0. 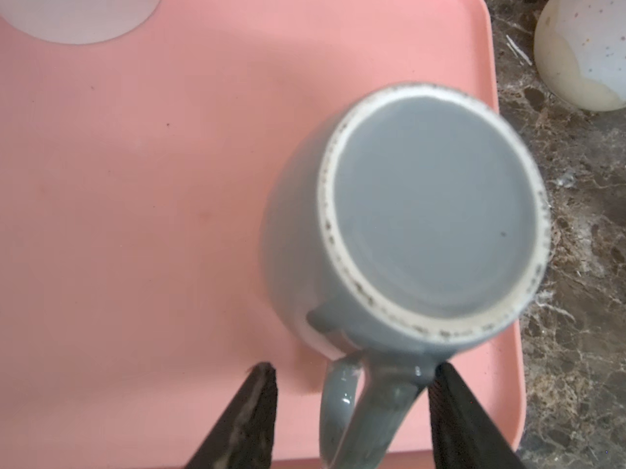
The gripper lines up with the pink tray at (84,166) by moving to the left.
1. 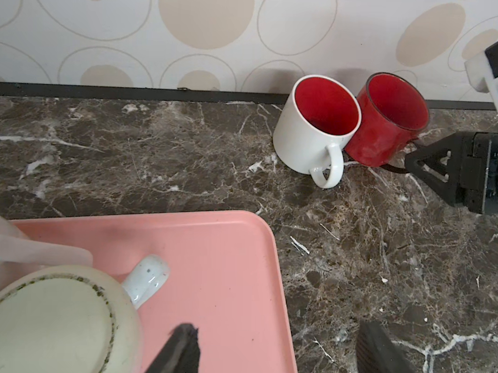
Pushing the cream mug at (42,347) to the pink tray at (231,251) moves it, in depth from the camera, farther
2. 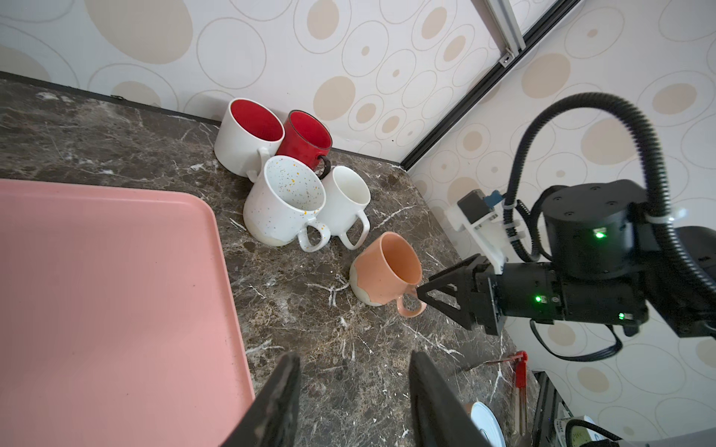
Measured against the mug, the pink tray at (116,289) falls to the left in the image.
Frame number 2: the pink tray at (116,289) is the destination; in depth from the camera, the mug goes closer
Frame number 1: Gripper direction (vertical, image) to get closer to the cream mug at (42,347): down.
